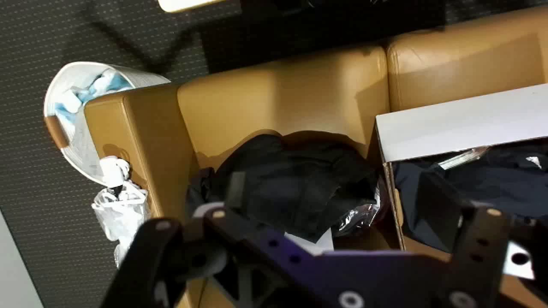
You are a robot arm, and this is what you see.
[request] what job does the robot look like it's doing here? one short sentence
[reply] It seems to be sorting or picking up clothes around a couch.
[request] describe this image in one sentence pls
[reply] A wrist camera view looks over a dark gripper at a tan couch with dark fabric and an open white box holding dark items on it, with a white basket on the dark floor beside it.
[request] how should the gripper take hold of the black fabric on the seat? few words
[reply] Pinch a raised fold, lift gently
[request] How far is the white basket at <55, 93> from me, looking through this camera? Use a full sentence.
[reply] The white basket at <55, 93> sits 1.14 metres from the camera.
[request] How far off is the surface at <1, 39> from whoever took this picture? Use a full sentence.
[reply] In camera coordinates, the surface at <1, 39> has a depth of 1.35 metres.
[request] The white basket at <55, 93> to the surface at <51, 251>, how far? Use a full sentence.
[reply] A straight line from the white basket at <55, 93> to the surface at <51, 251> would be 0.95 metres long.
